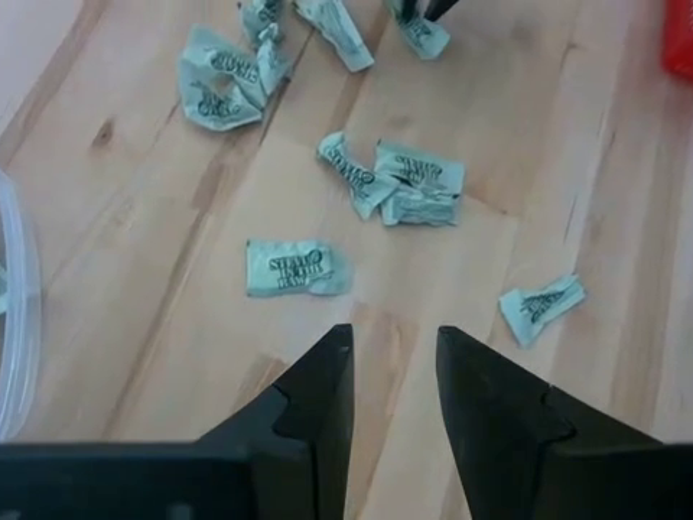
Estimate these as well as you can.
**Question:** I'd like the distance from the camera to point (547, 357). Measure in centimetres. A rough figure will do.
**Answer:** 29 cm

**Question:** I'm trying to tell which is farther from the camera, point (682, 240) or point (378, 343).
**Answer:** point (682, 240)

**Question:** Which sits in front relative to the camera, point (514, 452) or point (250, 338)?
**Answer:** point (514, 452)

